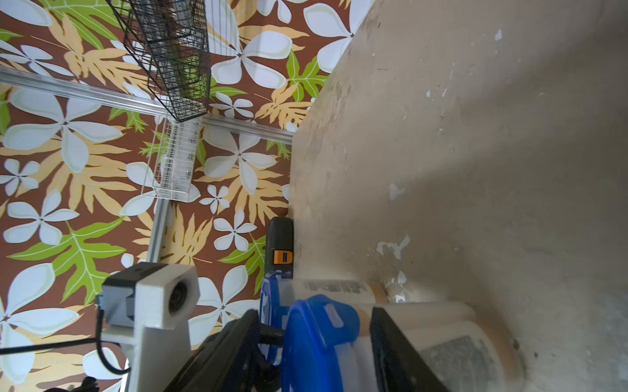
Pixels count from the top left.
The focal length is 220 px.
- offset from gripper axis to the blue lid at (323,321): right: 0.6 cm / down: 2.8 cm
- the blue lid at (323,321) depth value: 12.5 cm
